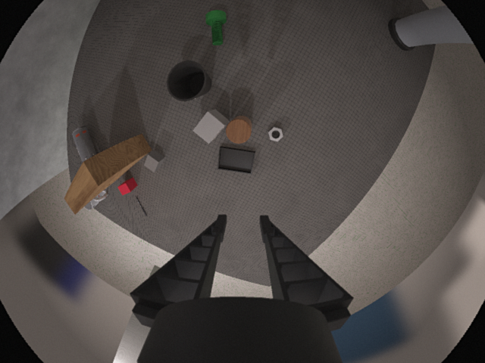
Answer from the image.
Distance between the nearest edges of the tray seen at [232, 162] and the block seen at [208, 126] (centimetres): 2.2
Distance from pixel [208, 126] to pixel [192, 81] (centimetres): 11.2
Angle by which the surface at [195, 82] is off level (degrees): 0
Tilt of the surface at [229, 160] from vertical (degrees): 90
